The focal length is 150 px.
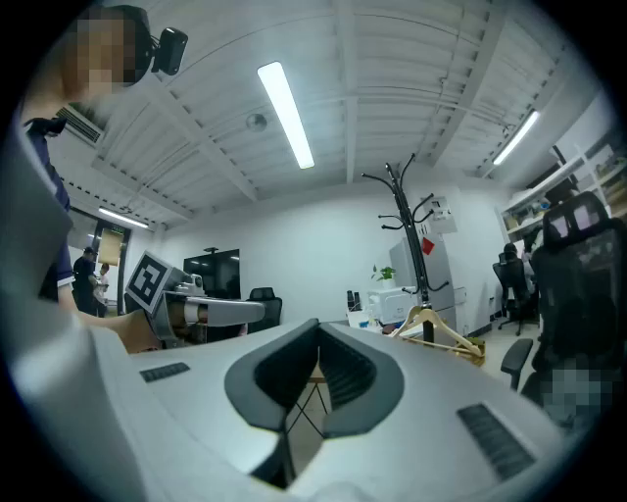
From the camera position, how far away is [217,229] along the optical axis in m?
2.510

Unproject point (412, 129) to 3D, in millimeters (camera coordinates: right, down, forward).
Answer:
(1271, -1582, 1426)

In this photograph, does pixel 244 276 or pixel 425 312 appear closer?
pixel 425 312

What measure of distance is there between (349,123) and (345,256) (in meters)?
1.615

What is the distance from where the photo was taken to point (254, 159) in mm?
1804

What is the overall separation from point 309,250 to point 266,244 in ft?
2.257

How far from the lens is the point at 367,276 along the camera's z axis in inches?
75.25

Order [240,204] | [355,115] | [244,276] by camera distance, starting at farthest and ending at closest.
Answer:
[240,204] → [244,276] → [355,115]

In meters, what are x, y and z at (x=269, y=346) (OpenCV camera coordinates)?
(-0.026, 0.055, 0.073)

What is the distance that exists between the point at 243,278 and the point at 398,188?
90.85 inches

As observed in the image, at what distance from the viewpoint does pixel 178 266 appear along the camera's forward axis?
251.4 cm

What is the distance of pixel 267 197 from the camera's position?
247.5 cm

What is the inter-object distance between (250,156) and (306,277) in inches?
73.37

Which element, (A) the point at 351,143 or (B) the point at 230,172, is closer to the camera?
(A) the point at 351,143

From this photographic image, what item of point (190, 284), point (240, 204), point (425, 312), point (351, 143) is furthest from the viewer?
point (240, 204)

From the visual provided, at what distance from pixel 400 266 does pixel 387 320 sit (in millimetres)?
840

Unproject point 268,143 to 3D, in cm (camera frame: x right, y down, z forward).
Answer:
(-60.4, -134.7, 159.8)

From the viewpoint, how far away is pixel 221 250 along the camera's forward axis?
7.787 ft

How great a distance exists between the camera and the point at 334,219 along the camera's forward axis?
2.173 metres

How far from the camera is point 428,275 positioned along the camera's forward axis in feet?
4.249

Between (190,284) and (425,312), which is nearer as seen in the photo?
(190,284)

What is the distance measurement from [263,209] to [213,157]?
3.768 ft

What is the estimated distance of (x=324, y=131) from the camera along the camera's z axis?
1.527 meters
